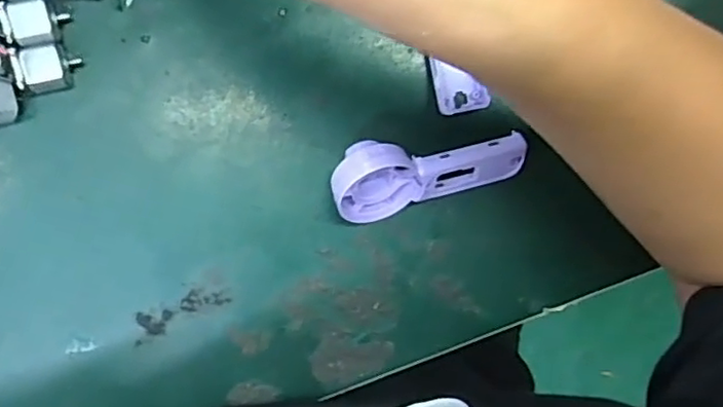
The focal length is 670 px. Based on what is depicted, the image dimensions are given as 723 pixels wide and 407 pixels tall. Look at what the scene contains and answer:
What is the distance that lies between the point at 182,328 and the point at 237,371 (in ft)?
0.111

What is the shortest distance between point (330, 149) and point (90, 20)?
0.123 metres

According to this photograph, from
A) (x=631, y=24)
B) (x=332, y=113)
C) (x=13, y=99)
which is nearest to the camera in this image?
(x=631, y=24)

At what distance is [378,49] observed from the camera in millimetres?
325

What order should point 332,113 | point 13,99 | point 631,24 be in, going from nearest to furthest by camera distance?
point 631,24 < point 13,99 < point 332,113

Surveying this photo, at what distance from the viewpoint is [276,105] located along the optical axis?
324 mm

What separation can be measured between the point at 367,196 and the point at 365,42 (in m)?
0.075

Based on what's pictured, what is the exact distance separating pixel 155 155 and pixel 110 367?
101mm

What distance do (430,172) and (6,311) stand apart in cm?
20.3

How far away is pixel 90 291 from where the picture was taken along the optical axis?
0.314 m

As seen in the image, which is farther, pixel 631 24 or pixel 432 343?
pixel 432 343

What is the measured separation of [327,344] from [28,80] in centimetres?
18.1

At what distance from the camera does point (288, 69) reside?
32.2cm

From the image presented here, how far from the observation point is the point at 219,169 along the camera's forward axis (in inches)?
12.61

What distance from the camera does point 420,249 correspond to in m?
0.333

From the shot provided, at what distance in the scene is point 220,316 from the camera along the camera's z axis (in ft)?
1.056

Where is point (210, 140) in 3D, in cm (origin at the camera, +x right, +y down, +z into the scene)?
(-7.2, -3.0, 32.0)

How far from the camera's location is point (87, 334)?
1.027 feet

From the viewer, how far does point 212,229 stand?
320 mm

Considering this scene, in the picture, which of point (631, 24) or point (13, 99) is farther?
point (13, 99)

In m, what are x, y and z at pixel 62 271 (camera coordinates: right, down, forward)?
(-0.139, 0.032, 0.312)

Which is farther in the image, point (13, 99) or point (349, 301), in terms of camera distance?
point (349, 301)

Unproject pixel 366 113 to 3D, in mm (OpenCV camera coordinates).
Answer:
(2, -44, 328)
